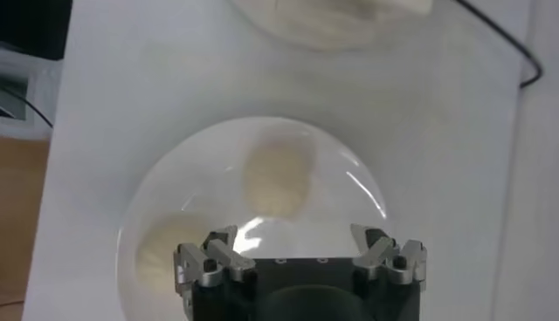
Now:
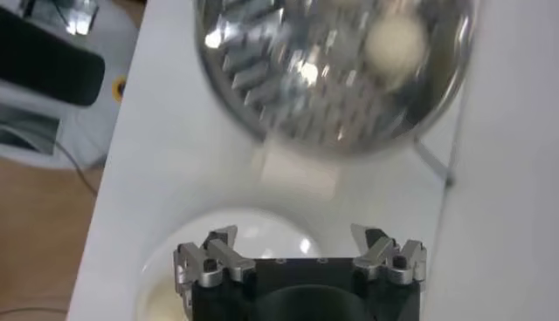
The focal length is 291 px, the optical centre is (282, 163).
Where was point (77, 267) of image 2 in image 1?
hidden
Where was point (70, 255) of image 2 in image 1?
hidden
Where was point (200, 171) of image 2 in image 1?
[202, 67]
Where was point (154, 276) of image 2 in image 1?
[148, 215]
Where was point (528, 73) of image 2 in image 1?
out of view
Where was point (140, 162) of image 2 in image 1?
[114, 56]
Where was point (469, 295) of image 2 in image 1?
out of view
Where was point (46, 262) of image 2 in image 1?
hidden
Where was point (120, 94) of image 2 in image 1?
hidden
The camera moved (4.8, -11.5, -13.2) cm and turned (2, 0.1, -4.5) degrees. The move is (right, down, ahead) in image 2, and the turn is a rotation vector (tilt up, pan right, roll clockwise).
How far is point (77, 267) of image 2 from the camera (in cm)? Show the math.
Same point in image 1: hidden, so can't triangulate
Depth by eye: about 110.9 cm
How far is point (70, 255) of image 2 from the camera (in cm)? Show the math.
Same point in image 1: hidden, so can't triangulate
Depth by eye: about 110.7 cm
